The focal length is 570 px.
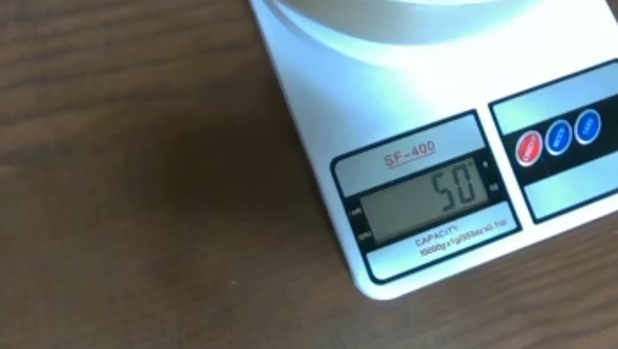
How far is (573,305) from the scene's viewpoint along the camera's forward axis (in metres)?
0.239

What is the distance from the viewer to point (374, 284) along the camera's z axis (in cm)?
22.9

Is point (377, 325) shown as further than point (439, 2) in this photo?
Yes

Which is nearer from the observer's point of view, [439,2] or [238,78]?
[439,2]

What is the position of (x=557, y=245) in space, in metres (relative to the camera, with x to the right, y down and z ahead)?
(0.111, 0.032, 0.246)

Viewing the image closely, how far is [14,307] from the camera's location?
24.5 centimetres

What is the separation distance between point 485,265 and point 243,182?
0.112 meters

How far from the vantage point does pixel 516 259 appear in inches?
9.64

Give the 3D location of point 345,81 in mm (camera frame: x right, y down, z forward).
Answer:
(16, -39, 245)

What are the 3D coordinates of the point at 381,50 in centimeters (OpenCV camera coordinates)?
(3.0, -5.1, 23.5)

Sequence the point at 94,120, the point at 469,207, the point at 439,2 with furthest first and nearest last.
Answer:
the point at 94,120
the point at 469,207
the point at 439,2

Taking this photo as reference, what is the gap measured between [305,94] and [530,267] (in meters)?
0.124

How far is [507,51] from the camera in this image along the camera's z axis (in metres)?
0.246

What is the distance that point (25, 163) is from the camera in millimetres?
262

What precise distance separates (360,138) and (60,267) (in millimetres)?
138

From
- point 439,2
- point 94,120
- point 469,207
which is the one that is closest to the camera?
point 439,2

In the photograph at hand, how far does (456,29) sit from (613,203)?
0.111 meters

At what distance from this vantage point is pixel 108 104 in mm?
268

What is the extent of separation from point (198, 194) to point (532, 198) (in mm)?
145

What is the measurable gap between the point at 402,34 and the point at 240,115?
9.4cm

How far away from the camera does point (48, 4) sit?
0.282 metres

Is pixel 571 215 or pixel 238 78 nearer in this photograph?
pixel 571 215

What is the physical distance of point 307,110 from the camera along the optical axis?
0.243 meters
